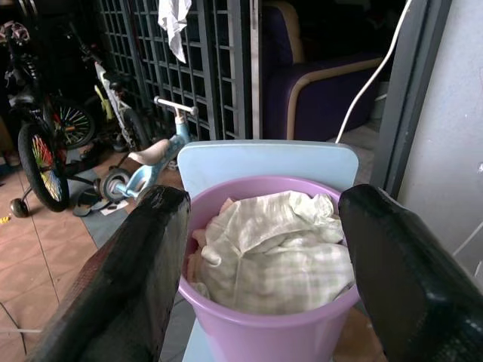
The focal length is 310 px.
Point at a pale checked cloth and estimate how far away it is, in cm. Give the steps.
Pixel: (276, 253)
Opposite edges: (187, 270), (340, 243)
Apparent size = sqrt((340 - 187)**2 + (270 - 243)**2) = 155 px
Physical size ~ 25.6 cm
Distance from the camera = focal length * physical size / apparent size = 310 * 25.6 / 155 = 51.2 cm
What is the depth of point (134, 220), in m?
0.07
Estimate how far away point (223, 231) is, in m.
0.54
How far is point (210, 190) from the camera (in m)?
0.58
